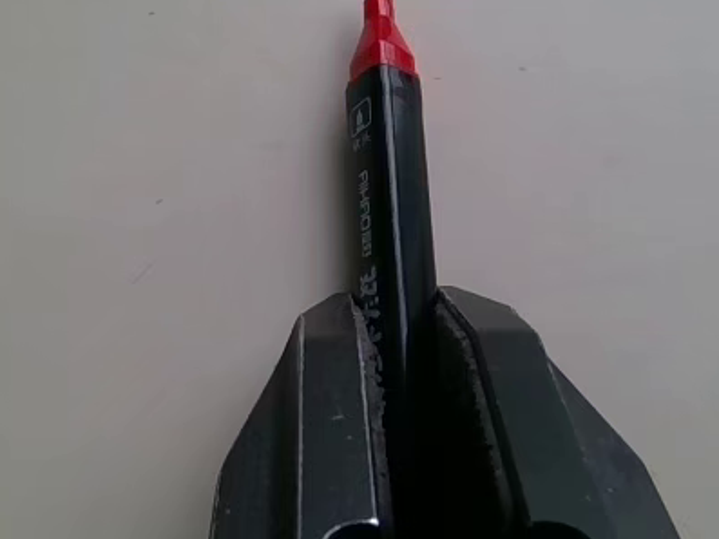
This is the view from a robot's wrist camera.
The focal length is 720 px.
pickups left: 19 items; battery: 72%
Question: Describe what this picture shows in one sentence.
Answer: Two dark gripper jaws are around a black marker with a red end, against a pale, lightly marked surface.

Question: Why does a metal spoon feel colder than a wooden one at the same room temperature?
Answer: Metal conducts heat away from your hand faster than wood does.

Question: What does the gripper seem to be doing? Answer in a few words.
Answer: Gripping a marker

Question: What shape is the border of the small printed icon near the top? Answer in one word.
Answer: Square

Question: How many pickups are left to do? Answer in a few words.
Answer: 19 items

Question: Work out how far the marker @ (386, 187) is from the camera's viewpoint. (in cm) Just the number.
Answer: 10.2

